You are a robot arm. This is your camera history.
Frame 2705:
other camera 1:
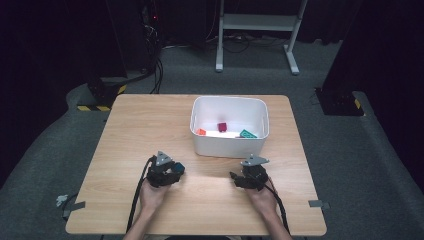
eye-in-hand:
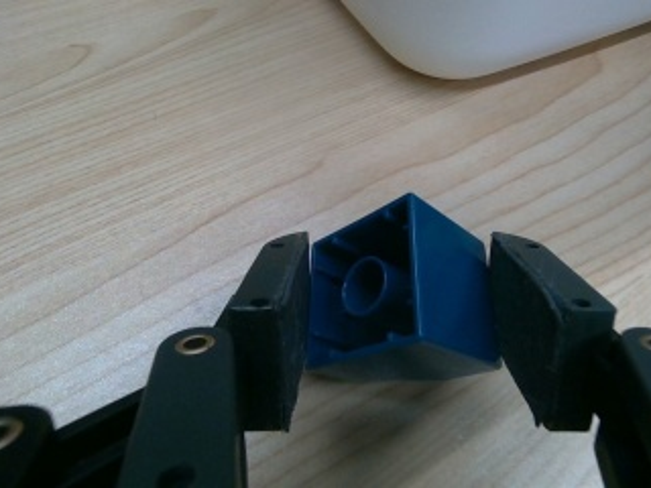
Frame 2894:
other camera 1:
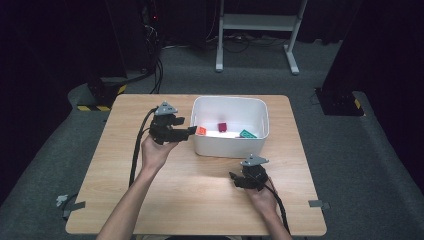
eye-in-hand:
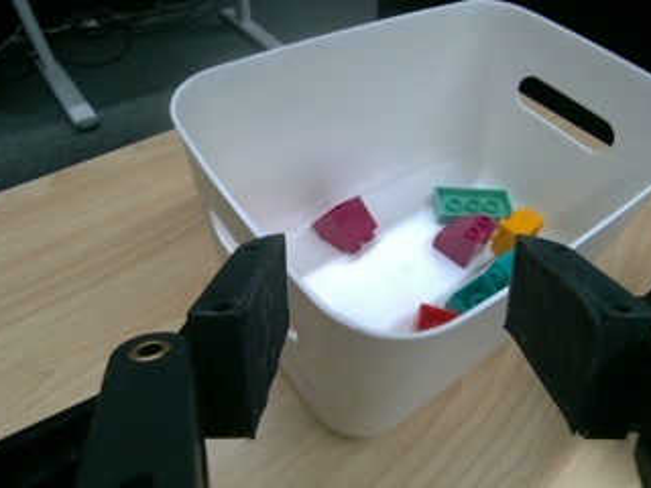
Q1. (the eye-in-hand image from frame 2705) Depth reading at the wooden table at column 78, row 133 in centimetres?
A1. Maybe 15.3 cm.

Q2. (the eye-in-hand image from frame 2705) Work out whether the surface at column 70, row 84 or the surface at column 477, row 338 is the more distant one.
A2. The surface at column 70, row 84 is further.

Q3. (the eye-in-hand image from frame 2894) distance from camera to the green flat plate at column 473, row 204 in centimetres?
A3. Looks like 36.6 cm.

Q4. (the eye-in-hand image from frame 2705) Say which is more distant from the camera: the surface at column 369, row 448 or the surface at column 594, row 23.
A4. the surface at column 594, row 23

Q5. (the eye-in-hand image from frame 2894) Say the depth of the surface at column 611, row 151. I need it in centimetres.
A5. 28.7 cm.

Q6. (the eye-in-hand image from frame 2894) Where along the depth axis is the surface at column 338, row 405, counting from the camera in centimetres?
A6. About 21.3 cm.

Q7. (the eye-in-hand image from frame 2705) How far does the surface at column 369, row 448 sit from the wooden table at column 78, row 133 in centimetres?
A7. Roughly 13.5 cm.

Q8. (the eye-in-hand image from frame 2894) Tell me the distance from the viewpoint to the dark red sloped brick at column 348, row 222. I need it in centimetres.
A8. 33.0 cm from the camera.

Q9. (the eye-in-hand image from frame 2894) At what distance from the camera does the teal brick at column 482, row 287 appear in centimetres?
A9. Looks like 29.3 cm.

